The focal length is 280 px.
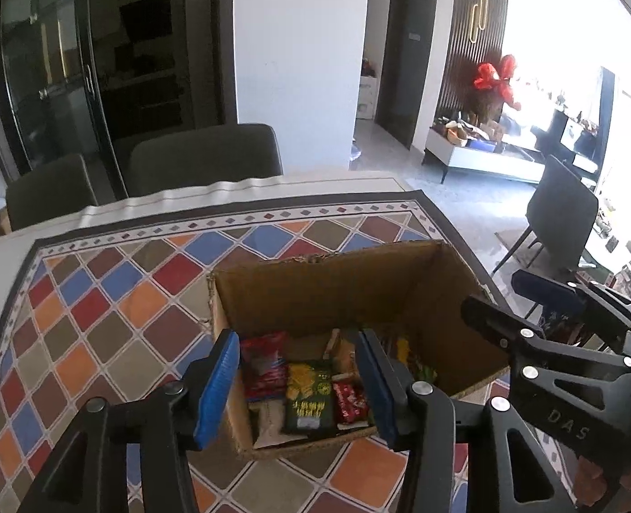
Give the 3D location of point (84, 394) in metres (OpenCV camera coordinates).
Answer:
(-0.303, 0.183, 0.237)

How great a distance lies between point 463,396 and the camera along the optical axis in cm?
16.0

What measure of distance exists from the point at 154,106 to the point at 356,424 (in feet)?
10.996

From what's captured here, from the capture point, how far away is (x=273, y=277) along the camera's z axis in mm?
236

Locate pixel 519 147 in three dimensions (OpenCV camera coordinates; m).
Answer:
(2.339, -1.241, 2.355)

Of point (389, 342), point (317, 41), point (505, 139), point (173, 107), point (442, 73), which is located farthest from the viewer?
point (173, 107)

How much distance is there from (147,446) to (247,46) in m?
1.320

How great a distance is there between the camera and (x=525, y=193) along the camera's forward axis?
2438 mm

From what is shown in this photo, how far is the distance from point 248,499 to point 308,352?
191mm

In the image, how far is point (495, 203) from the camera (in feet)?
6.961

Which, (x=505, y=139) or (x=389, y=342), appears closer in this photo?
(x=389, y=342)

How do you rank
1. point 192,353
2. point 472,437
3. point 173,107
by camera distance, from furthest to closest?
point 173,107, point 192,353, point 472,437

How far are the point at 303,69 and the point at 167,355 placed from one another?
1.257 m

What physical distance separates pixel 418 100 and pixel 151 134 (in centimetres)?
295.9

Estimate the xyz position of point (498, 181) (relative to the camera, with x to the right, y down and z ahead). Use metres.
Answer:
(1.990, -0.816, 2.466)

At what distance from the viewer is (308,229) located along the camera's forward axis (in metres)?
0.498

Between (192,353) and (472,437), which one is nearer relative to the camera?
(472,437)

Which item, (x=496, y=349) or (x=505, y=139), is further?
(x=505, y=139)

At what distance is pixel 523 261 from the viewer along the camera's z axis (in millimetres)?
1603

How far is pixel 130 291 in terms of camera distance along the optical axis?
36.5 centimetres

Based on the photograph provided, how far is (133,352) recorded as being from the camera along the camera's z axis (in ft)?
0.977

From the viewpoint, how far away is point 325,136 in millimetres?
1360

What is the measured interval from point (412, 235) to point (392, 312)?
0.213 meters
